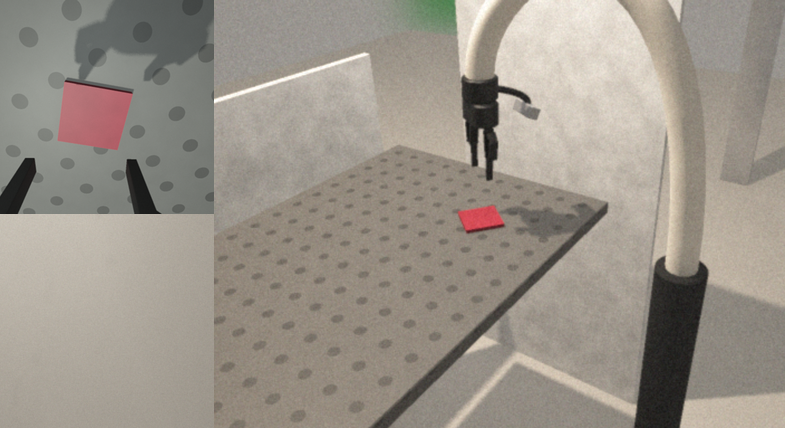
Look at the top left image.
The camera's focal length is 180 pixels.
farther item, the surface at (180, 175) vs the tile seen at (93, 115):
surface at (180, 175)
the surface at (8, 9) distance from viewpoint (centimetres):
18.2
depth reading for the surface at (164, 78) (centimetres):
21.9
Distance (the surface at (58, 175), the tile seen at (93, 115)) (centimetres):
11.4
